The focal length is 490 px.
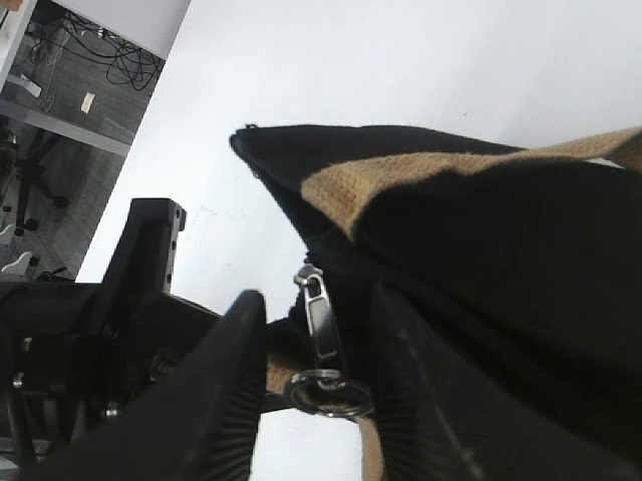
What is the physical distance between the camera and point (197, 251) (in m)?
0.470

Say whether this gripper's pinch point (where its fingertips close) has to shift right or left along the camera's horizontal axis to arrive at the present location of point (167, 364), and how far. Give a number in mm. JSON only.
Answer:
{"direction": "left", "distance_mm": 51}

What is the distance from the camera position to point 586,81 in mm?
259

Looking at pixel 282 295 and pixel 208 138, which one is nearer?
pixel 282 295

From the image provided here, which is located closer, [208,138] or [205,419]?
[205,419]

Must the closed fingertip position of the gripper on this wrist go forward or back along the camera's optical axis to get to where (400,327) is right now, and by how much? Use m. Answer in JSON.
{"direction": "back", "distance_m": 0.025}

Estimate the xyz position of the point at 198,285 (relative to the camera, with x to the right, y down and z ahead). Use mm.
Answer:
(-116, 58, 457)

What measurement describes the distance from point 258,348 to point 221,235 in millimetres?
354

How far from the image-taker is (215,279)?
0.441m

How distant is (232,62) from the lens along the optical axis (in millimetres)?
497

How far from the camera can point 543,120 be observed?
0.270 metres

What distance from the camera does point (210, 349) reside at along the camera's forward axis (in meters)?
0.088

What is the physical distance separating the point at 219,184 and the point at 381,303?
380mm

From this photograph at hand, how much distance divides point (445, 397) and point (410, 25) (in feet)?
1.057

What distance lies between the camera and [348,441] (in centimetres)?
30.8

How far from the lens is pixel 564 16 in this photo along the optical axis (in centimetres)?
27.4

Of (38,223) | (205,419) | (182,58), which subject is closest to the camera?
(205,419)

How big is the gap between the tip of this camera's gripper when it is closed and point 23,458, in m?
0.103

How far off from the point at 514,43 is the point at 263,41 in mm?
253

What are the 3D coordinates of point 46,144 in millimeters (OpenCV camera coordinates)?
(-1416, -397, 2542)

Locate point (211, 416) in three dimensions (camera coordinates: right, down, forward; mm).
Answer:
(-15, 27, 68)

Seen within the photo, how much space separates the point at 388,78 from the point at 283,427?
25.7cm

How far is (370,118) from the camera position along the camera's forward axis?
13.97 inches

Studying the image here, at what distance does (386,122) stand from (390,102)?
15 mm

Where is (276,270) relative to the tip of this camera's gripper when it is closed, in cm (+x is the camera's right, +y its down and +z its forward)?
(-3.6, 1.2, 26.8)

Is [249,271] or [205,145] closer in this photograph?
[249,271]

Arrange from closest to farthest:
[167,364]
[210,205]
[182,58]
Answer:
[167,364]
[210,205]
[182,58]
